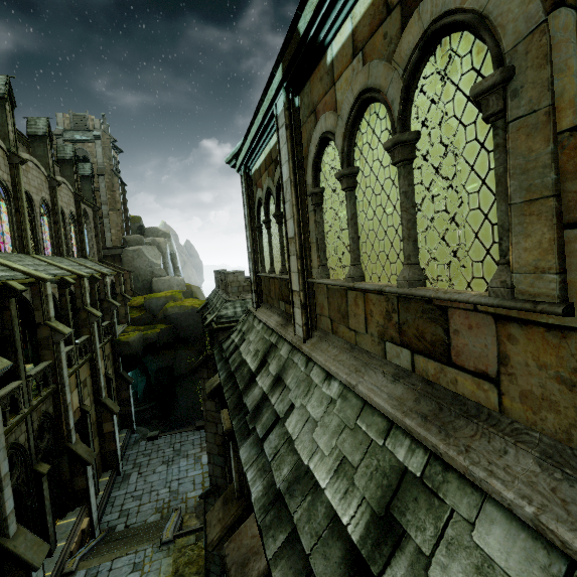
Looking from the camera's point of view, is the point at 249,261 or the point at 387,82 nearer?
the point at 387,82

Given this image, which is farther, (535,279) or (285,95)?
(285,95)

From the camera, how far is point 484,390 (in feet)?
7.02

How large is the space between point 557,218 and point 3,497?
1606 centimetres

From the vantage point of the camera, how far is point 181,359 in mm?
33902

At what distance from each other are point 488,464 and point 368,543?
1061 millimetres

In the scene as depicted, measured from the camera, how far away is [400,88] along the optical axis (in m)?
2.50

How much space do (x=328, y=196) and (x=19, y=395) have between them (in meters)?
15.5

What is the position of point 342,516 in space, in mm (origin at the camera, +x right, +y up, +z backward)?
(437, -1820, -2673)

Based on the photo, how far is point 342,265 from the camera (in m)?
4.59

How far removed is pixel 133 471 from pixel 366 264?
2657 cm

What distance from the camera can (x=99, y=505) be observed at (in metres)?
19.6

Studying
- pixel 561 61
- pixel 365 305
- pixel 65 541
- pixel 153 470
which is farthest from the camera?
pixel 153 470

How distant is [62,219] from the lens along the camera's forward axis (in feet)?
93.4

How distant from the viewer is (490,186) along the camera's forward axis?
34.7 ft

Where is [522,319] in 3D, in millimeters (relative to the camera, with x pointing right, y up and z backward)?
(1315, -171, -1830)

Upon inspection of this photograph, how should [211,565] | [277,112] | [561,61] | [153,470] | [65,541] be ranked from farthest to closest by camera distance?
[153,470], [65,541], [211,565], [277,112], [561,61]

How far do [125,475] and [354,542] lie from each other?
86.3 ft

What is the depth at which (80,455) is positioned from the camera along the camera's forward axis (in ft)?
55.0

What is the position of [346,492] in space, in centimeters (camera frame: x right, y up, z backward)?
(49, -170, -278)

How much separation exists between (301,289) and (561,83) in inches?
147

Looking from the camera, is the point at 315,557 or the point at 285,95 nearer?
the point at 315,557

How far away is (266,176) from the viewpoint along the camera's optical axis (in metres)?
6.87
